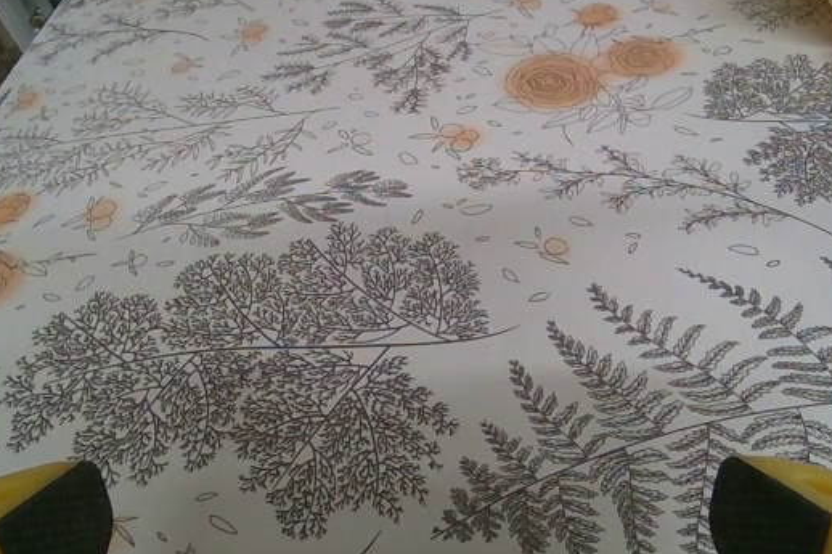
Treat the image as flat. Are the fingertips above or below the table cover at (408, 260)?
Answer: below
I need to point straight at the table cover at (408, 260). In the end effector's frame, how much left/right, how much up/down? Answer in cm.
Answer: right by 0.2, then down by 2.2
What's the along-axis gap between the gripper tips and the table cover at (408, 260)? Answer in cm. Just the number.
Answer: 12.3
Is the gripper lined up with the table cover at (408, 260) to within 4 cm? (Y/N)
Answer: Y
